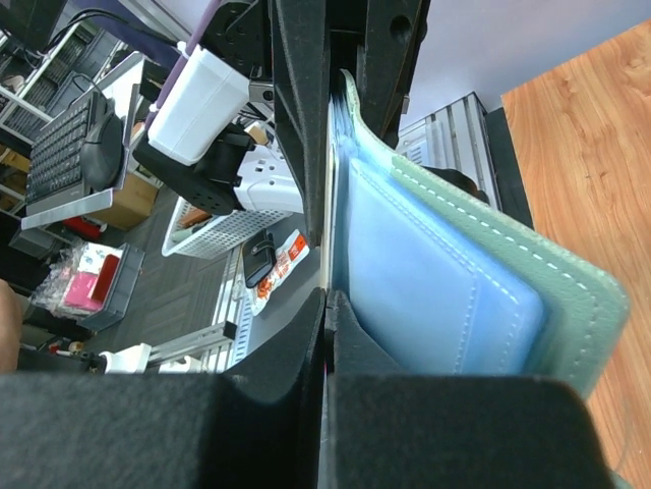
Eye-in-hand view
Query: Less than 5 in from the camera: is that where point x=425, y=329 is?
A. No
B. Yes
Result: B
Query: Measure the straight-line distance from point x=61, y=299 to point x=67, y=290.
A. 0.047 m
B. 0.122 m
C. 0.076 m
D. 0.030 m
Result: C
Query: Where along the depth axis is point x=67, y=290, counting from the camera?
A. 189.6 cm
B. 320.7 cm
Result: B
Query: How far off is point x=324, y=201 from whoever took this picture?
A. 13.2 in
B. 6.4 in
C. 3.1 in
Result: B
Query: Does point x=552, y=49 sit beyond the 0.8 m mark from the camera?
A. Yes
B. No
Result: B
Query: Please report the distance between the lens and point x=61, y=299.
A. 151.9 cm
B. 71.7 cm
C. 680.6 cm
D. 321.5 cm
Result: D
